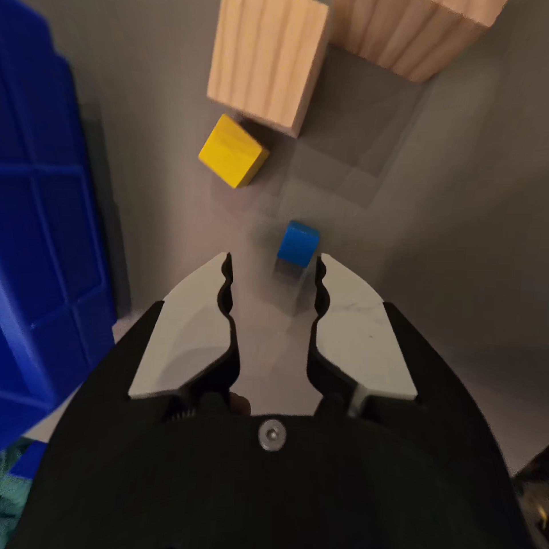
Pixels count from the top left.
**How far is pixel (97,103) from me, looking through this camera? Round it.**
Pixel (97,103) sits about 0.14 meters away.

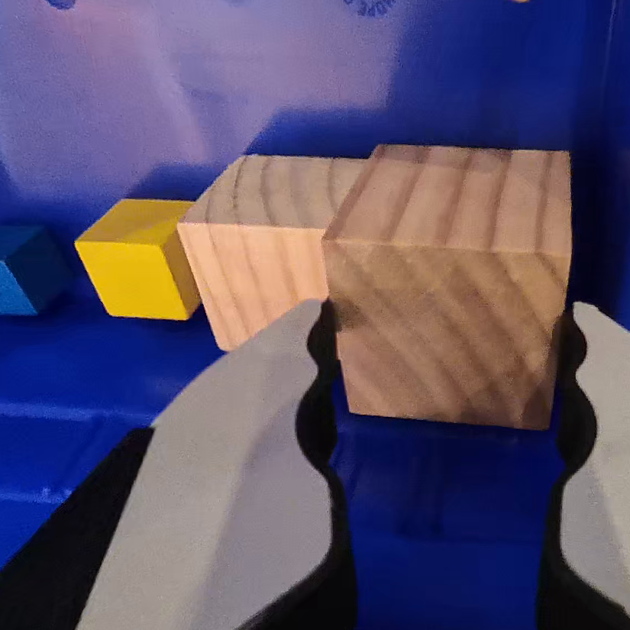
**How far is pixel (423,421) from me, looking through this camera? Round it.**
Pixel (423,421) sits about 0.16 meters away.

